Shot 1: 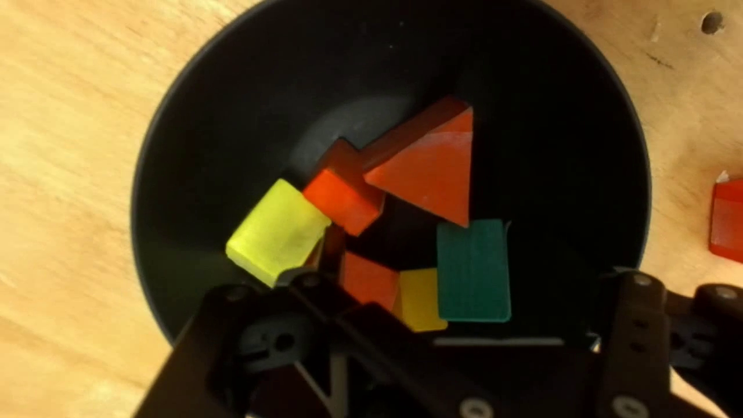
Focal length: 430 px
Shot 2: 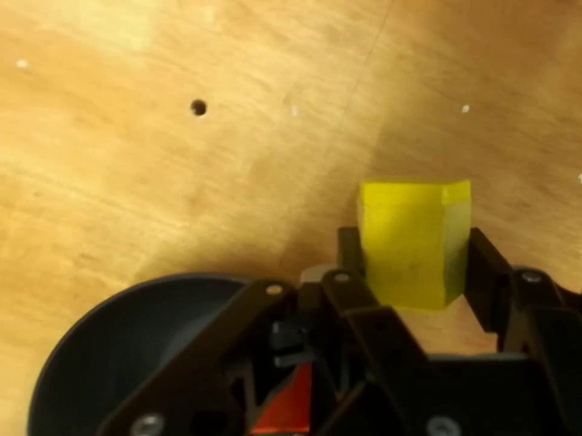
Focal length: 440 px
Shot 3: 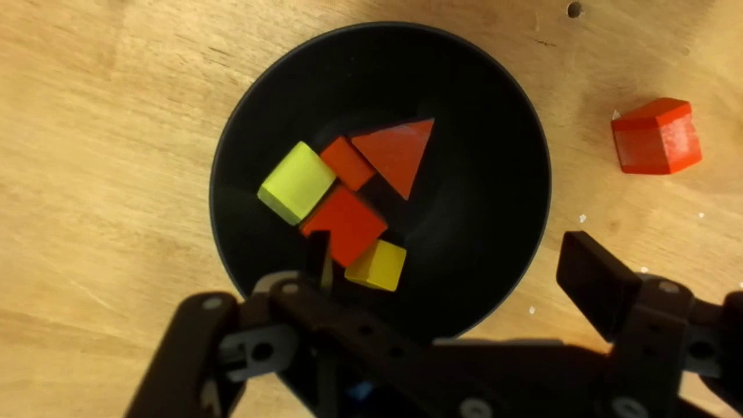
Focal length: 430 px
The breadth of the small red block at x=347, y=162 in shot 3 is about 0.017m.
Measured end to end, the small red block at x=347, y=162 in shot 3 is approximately 0.028m.
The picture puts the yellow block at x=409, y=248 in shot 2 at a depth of 0.150m.
